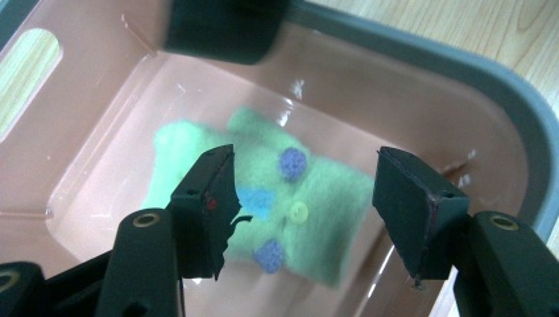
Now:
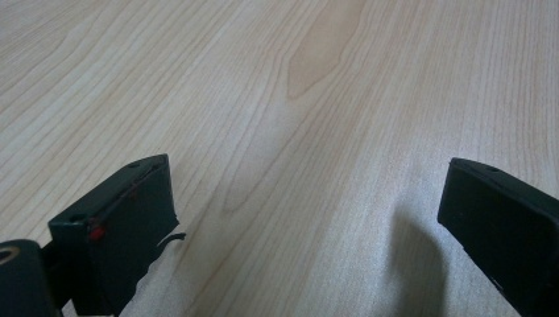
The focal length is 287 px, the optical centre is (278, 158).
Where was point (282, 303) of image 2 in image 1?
out of view
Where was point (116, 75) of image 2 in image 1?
out of view
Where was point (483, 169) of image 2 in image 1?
on the gripper
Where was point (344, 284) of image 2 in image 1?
out of view
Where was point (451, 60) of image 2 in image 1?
out of view
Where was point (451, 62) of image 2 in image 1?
out of view
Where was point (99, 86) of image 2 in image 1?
out of view
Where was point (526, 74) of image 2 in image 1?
out of view
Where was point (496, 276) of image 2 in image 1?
on the gripper
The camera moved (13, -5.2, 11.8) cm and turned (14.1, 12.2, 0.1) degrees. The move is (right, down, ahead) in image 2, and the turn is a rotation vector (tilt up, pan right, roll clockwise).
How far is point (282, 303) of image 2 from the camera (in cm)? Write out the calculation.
Match in image 1: out of view, so can't triangulate
Depth ≈ 8.9 cm
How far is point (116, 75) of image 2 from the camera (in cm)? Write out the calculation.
Match in image 1: out of view, so can't triangulate
Depth ≈ 13.8 cm
